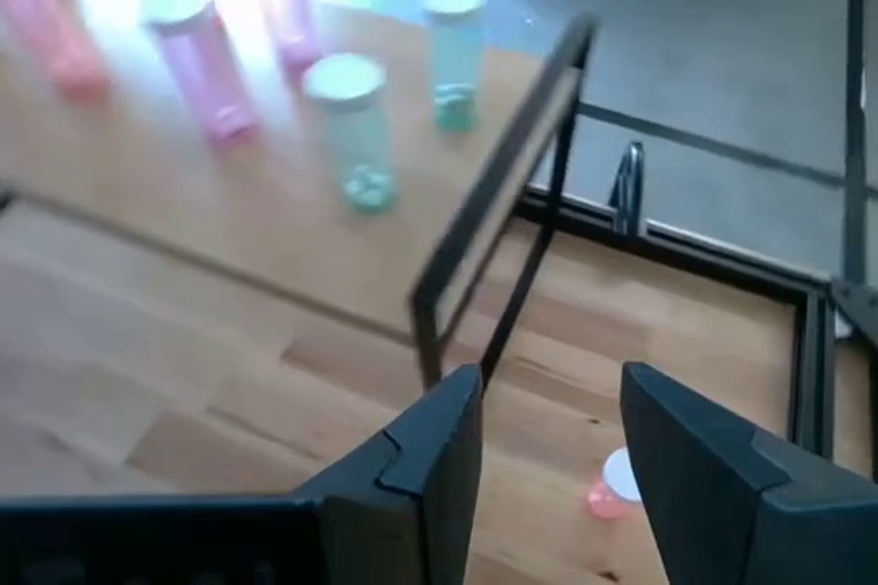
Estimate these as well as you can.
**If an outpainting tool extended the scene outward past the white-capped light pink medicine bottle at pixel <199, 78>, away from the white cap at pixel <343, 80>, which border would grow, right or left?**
left

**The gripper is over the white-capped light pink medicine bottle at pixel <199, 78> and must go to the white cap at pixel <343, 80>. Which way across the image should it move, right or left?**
right

